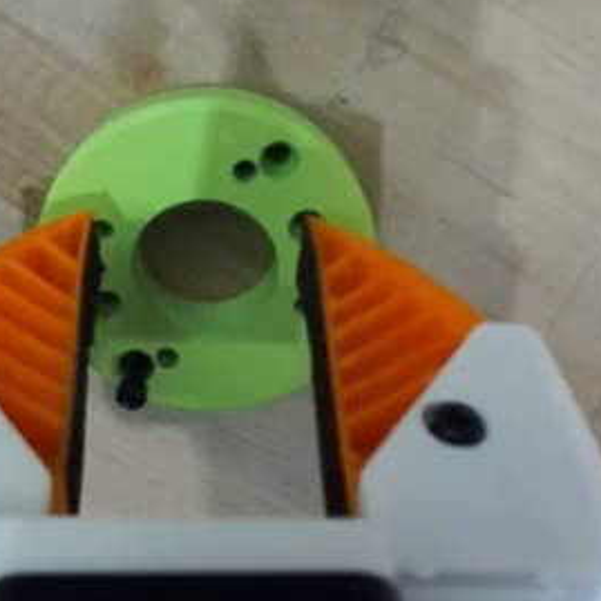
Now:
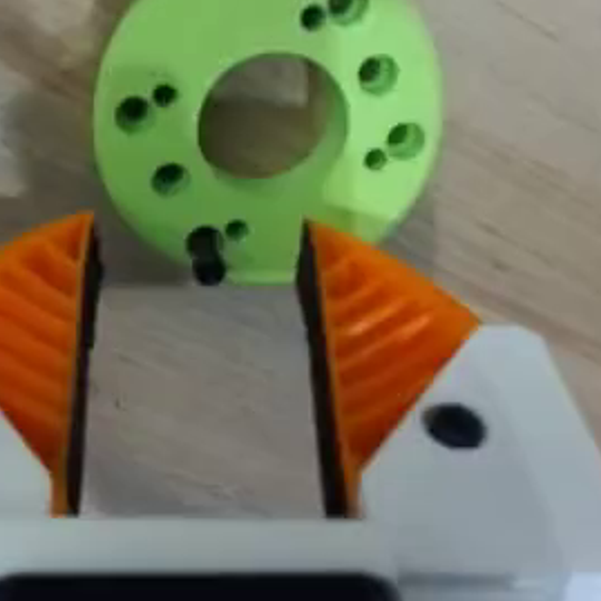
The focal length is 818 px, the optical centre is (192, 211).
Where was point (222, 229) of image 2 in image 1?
[152, 354]
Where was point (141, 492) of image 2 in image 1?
hidden
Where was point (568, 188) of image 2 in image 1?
hidden
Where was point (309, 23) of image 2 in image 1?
[242, 175]
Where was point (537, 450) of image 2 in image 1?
on the gripper
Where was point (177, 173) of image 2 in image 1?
[116, 296]
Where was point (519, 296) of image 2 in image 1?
hidden
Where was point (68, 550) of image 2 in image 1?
on the gripper
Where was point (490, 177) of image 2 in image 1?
hidden
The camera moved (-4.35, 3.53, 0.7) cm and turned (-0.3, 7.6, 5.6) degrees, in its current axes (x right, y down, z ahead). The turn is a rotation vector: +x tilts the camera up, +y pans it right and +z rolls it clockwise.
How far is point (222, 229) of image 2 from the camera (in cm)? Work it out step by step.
Match in image 1: (152, 354)
Lens distortion: small
Corrected for the turn = (152, 354) rotated by (0.3, -7.6, -5.6) degrees = (56, 360)
Shift in x = 56 - 222 = -166 px
Pixels from centre = 56 - 192 = -136 px
Depth = (focal length * move right - pixels from centre * move ahead) / shift = (818 * (-4.35) - (-136) * 0.7) / (-166) = (-3558.3 - (-95.2)) / (-166) = -3463.1 / (-166) = 20.9 cm
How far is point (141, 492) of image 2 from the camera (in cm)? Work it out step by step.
Match in image 1: hidden, so can't triangulate
Depth ~ 25.6 cm
